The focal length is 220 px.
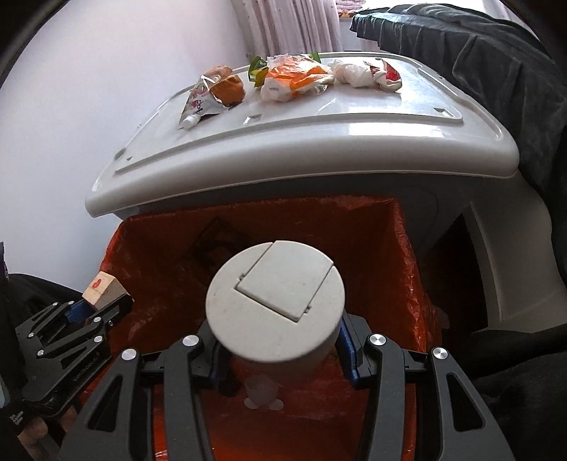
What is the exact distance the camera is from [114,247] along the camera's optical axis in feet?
0.786

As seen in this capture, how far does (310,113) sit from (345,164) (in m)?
0.088

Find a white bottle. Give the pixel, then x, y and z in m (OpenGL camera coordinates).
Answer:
[276, 301], at (-0.003, -0.019, -0.073)

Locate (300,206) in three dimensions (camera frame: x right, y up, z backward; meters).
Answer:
(0.014, 0.037, -0.202)

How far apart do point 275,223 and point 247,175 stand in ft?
0.212

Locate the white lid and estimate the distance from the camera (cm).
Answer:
[319, 142], 15.9 cm

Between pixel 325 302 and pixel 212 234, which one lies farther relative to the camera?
pixel 212 234

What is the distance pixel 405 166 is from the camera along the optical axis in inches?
5.94

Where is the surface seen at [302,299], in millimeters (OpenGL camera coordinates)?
(6, -18, -73)

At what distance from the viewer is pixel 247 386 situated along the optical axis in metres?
0.362

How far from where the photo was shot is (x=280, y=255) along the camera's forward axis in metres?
0.086

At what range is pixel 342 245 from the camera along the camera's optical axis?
0.235 meters

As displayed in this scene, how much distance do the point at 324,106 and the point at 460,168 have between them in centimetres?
15.6

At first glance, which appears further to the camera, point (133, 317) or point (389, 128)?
point (133, 317)

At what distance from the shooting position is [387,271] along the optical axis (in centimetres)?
18.2

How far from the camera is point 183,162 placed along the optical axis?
0.635 feet

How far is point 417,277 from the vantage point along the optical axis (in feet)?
0.469

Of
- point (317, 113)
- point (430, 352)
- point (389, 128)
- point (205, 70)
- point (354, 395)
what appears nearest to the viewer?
point (430, 352)

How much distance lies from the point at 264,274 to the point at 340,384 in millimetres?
380
